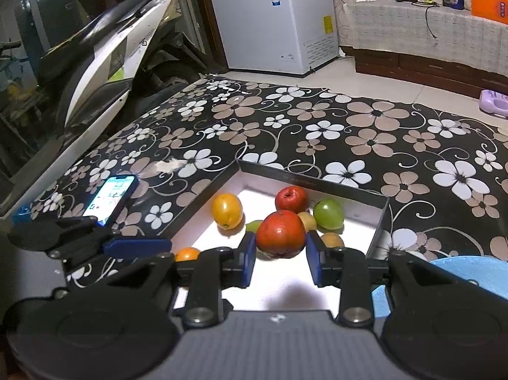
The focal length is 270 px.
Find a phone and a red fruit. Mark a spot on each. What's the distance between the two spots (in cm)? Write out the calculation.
Phone: at (112, 195), depth ≈ 35.3 cm
Red fruit: at (281, 232), depth ≈ 13.8 cm
Difference across the image ≈ 25.5 cm
Depth difference = 35.3 − 13.8 = 21.5 cm
Distance = √(difference across the image² + depth difference²) = √(25.5² + 21.5²) = 33.4 cm
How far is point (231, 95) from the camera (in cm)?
58.2
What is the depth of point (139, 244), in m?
0.183
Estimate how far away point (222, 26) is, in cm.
197.5
